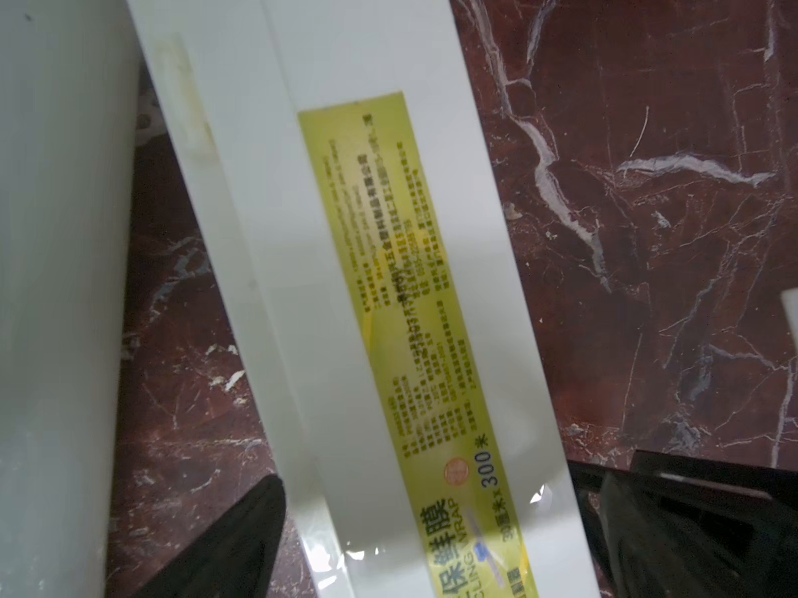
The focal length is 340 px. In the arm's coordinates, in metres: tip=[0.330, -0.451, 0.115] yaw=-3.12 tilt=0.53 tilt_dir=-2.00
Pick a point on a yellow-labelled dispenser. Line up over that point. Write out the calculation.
Yellow-labelled dispenser: at (377, 257)
Going straight down, the gripper lands at: (398, 395)
Offset right in the image ≈ -0.018 m
Offset up in the image ≈ 0.060 m
Image right, in the arm's axes = (cos(yaw), sin(yaw)) = (cos(-3.12), sin(-3.12)) = (-1.000, -0.022)
Image up, in the arm's axes = (-sin(yaw), cos(yaw)) = (0.022, -1.000)
Move = offset right × image right + offset up × image up = -0.018 × (-1.000, -0.022) + 0.060 × (0.022, -1.000) = (0.019, -0.060) m
Goal = tip + move = (0.330, -0.451) + (0.019, -0.060) = (0.349, -0.511) m
Length of the move = √(0.019² + (-0.060)²) = 0.063 m
Lined up before moving (within 0.02 m)? 0.063 ≥ 0.02, so no
